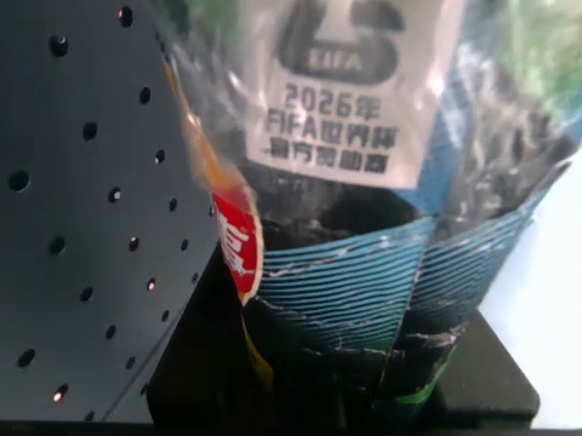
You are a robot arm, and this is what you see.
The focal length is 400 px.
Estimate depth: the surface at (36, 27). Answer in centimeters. 8.6 cm
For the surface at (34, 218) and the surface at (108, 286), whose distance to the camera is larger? the surface at (108, 286)
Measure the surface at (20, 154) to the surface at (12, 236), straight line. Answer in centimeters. 2.0 cm
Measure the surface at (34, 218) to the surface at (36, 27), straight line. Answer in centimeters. 4.5 cm
